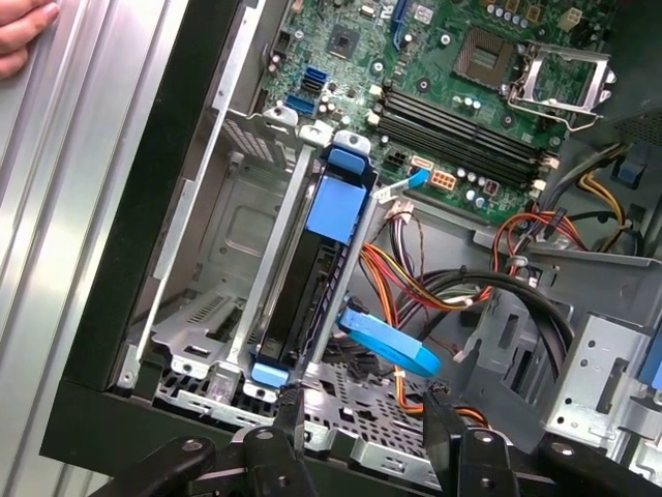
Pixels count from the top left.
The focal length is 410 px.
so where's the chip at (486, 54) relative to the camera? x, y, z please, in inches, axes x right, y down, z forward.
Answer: [5.0, -6.4, 13.0]
